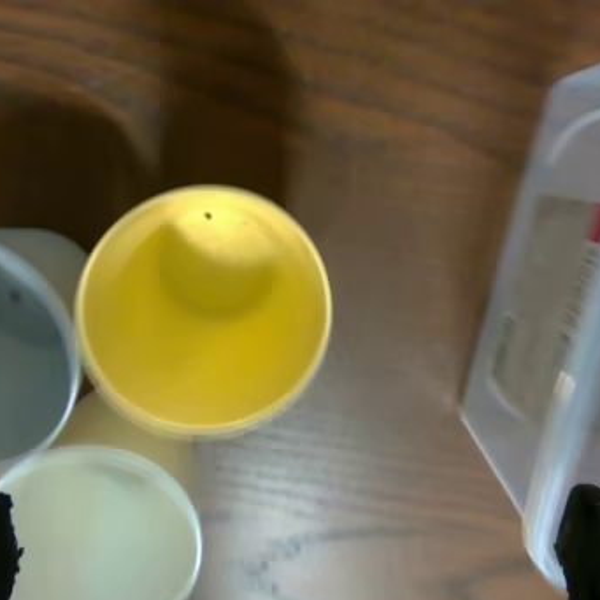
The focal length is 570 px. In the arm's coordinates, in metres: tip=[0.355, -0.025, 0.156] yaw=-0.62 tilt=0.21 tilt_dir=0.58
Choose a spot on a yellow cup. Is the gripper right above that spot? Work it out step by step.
Yellow cup: pixel (204, 290)
Where the gripper would land: (246, 299)
Gap right in the picture ≈ -0.018 m
Gap up in the picture ≈ 0.004 m
Picture right, in the arm's axes = (cos(yaw), sin(yaw)) = (cos(-0.62), sin(-0.62)) = (0.814, -0.581)
Picture up, in the arm's axes = (-sin(yaw), cos(yaw)) = (0.581, 0.814)
Move = gap right · picture right + gap up · picture up = -0.018 · (0.814, -0.581) + 0.004 · (0.581, 0.814) = (-0.012, 0.014) m
New position = tip + move = (0.355, -0.025) + (-0.012, 0.014) = (0.343, -0.011) m
Distance to move = √((-0.012)² + 0.014²) = 0.018 m
Lined up (within 0.02 m)? 0.018 < 0.02, so yes
